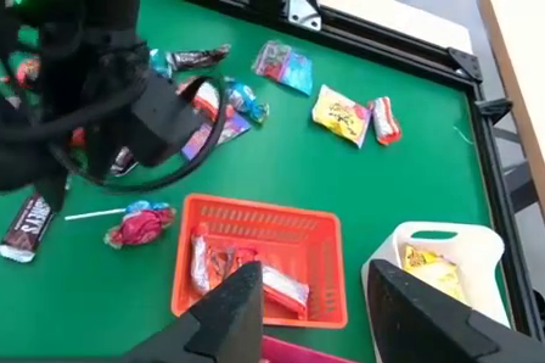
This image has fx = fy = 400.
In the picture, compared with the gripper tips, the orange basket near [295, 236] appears higher.
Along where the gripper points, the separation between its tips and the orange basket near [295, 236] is 11.4 inches.
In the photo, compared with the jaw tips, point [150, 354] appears lower.
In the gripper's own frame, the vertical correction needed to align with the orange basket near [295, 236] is 4.3 inches down.
